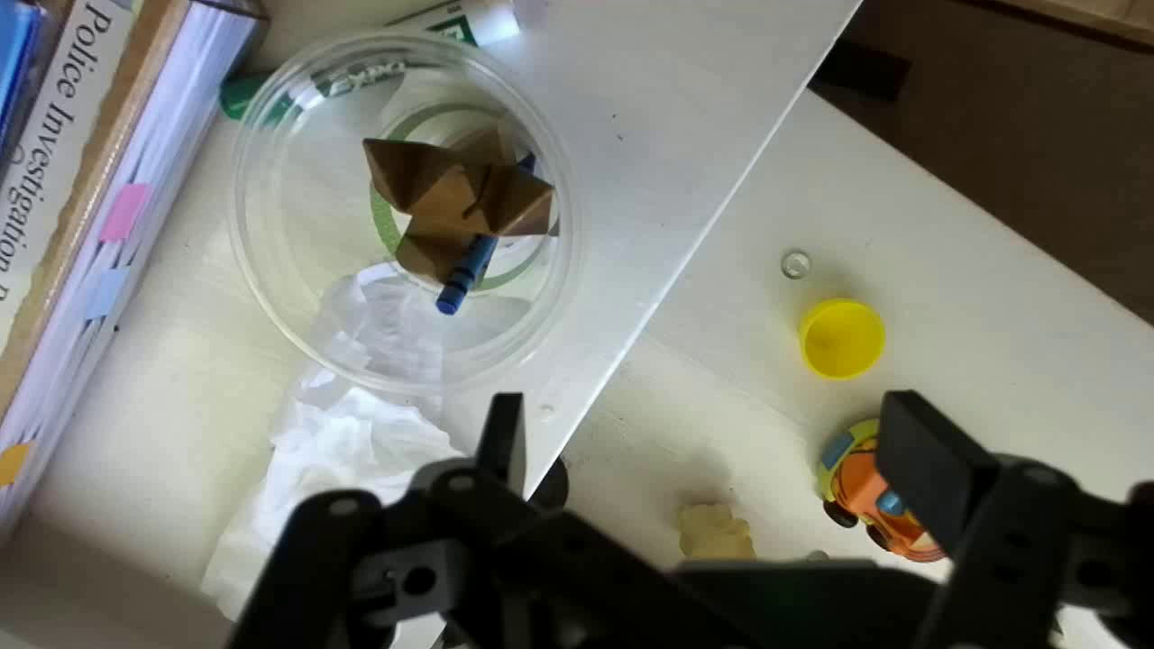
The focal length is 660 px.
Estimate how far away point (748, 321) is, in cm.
52.5
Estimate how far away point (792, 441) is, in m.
0.548
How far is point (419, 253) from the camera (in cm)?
23.4
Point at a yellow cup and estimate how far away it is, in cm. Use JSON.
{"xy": [841, 341], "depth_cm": 51.6}
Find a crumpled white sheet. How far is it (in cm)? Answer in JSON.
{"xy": [346, 451], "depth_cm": 31.2}
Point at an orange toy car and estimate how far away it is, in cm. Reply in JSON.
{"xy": [866, 500], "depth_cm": 50.0}
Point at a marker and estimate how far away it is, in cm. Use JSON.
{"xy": [465, 25], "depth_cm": 25.5}
